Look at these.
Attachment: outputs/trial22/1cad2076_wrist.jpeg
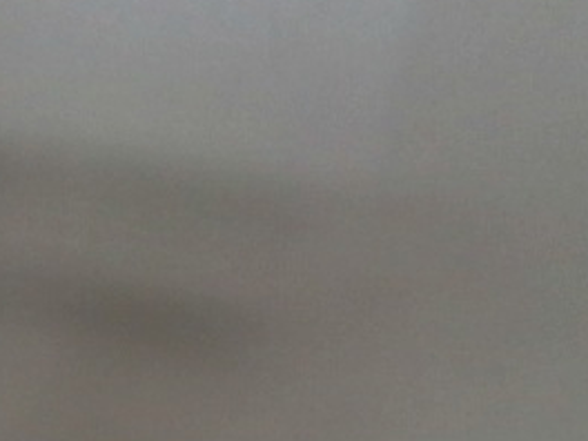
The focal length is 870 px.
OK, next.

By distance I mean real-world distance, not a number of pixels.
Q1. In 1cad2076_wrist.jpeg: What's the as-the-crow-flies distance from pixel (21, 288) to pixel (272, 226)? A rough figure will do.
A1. Around 0.17 meters.

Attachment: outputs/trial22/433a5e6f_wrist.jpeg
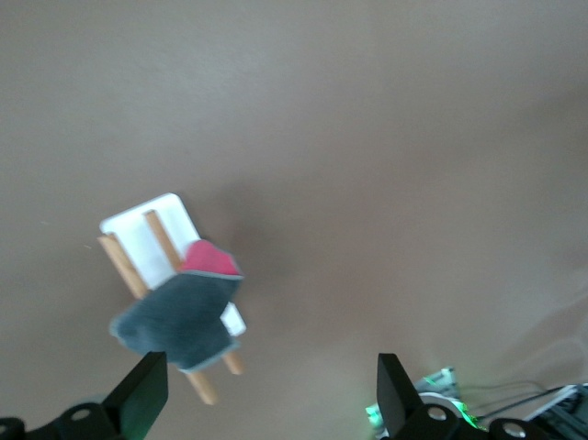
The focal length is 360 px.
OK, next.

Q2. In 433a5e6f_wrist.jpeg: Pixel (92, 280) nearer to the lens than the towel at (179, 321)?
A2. No.

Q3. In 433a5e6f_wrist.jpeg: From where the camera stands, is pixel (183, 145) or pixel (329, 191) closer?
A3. Pixel (183, 145).

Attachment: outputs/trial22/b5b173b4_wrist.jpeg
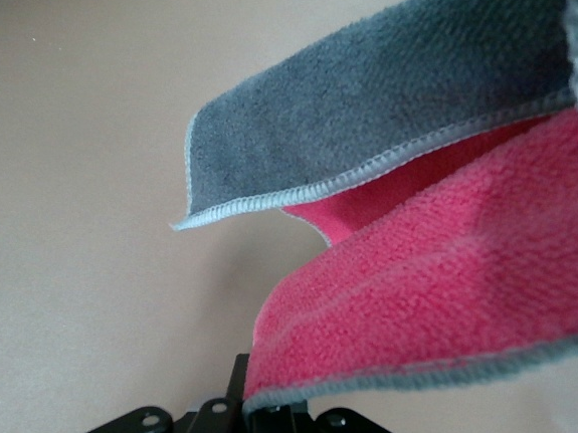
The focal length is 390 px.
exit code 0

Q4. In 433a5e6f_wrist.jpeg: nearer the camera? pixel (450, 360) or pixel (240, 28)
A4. Pixel (240, 28).

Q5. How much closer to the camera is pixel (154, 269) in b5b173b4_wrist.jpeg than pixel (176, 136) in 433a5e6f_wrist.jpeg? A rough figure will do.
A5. 0.13 meters.

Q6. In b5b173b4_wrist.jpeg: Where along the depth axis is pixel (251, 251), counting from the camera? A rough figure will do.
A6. Around 0.39 meters.

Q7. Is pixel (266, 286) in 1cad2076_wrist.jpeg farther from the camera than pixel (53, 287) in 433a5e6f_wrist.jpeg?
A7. Yes.

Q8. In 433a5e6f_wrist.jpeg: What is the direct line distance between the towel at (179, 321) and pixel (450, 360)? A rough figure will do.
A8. Around 0.57 meters.

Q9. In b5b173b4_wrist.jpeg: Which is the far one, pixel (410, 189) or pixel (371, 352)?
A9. Pixel (410, 189).

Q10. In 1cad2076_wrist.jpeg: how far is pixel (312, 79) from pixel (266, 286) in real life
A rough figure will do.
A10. Around 0.14 meters.

